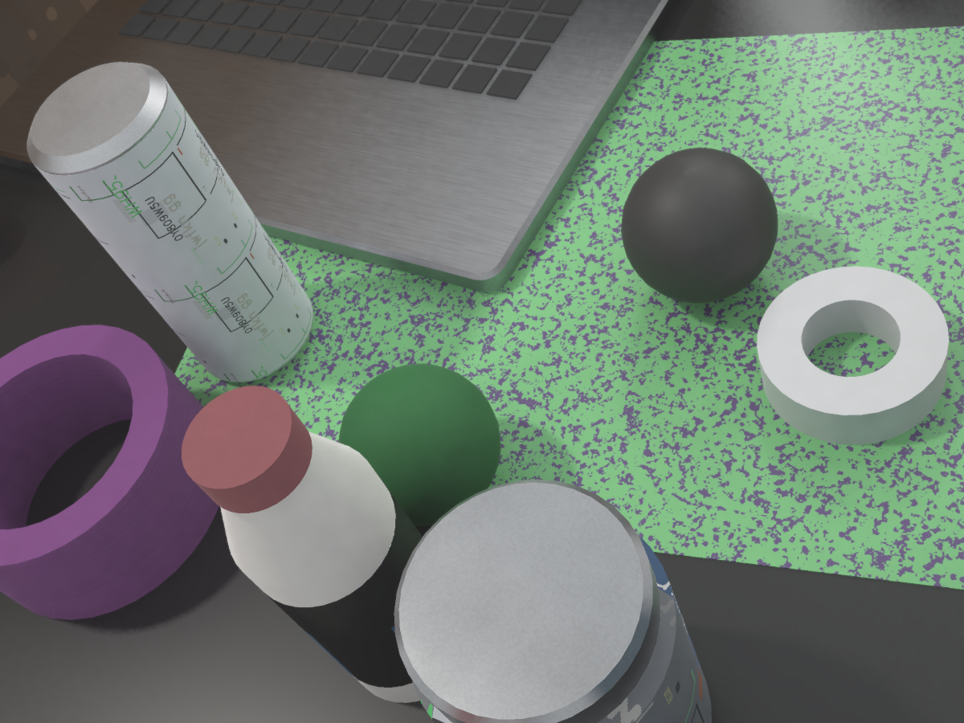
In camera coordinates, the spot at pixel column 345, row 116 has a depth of 540 mm.
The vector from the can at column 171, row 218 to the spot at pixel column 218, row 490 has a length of 153 mm.
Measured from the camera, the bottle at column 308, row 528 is 293 mm away.
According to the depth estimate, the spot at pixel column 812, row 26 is 503 mm from the camera.
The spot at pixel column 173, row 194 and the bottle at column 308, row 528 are 155 mm apart.
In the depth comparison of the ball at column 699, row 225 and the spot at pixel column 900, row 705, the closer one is the spot at pixel column 900, row 705.
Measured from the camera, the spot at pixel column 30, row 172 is 609 mm away.
